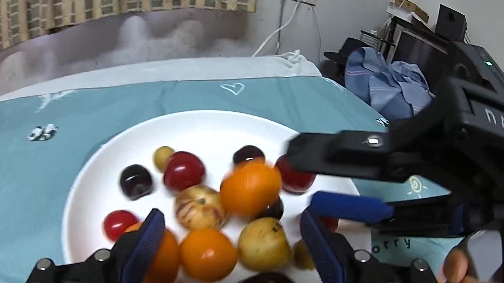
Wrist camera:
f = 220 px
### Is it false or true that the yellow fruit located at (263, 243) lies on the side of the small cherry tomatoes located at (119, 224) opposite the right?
false

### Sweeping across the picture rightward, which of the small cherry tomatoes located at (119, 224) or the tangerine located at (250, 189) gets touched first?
the small cherry tomatoes

